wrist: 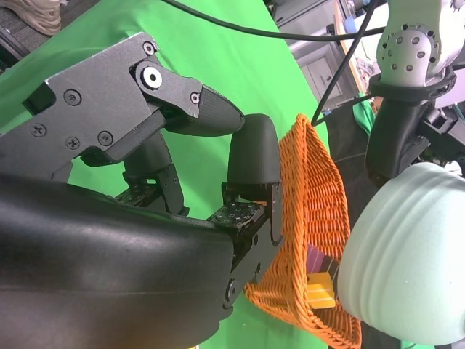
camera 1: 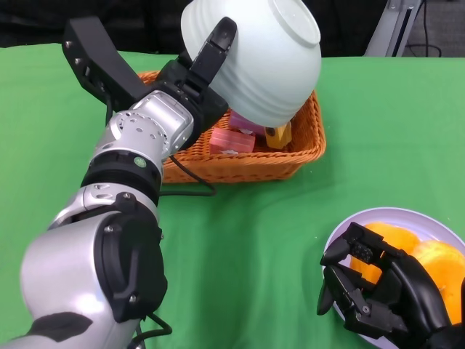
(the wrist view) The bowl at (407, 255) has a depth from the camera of 229 millimetres.
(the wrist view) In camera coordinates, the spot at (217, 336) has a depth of 266 millimetres.
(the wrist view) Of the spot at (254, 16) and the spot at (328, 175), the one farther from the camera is the spot at (254, 16).
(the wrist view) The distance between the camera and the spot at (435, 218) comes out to 223 millimetres.
